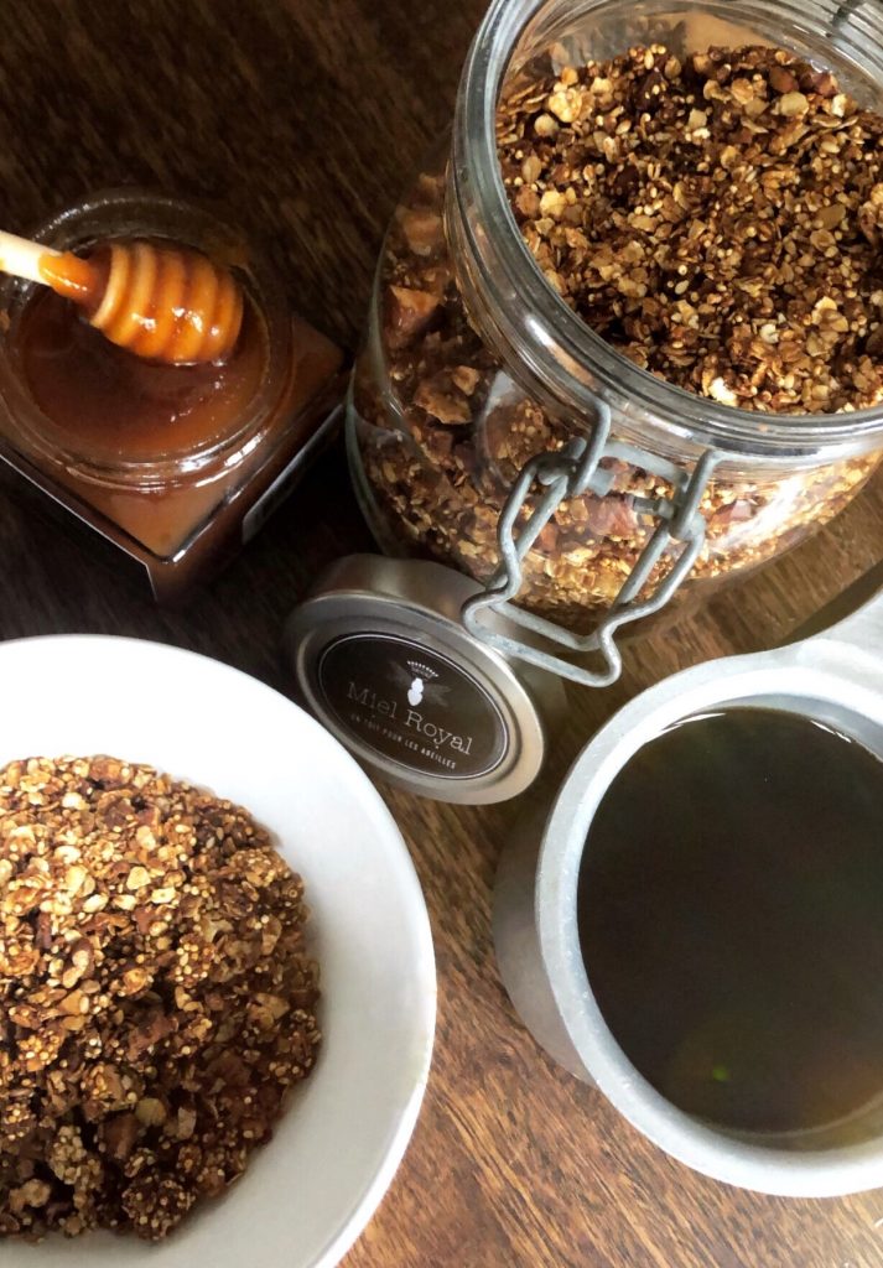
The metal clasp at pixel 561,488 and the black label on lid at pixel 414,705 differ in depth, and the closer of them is the metal clasp.
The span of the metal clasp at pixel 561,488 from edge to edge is 4.0 cm.
